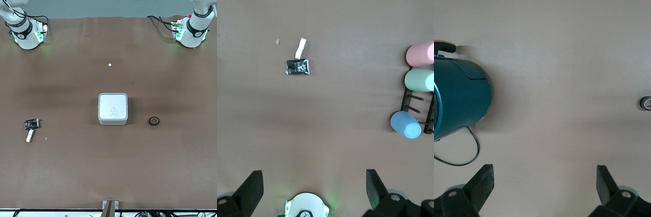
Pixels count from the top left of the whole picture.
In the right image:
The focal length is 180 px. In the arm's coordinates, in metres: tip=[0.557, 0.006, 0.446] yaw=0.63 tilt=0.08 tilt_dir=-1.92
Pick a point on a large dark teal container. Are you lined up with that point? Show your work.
Large dark teal container: at (446, 104)
Where the gripper would land: (561, 111)
Error right in the image: about -0.251 m
Error up in the image: about 0.049 m
Image right, in the arm's axes = (cos(yaw), sin(yaw)) = (cos(0.63), sin(0.63)) = (0.808, 0.589)
Image up, in the arm's axes = (-sin(yaw), cos(yaw)) = (-0.589, 0.808)
Move = error right * image right + error up * image up = -0.251 * (0.808, 0.589) + 0.049 * (-0.589, 0.808) = (-0.232, -0.108) m
Target = tip + move = (0.557, 0.006) + (-0.232, -0.108) = (0.325, -0.102) m
Distance to move = sqrt((-0.232)^2 + (-0.108)^2) = 0.256 m
Lined up (within 0.02 m)? 0.256 >= 0.02, so no
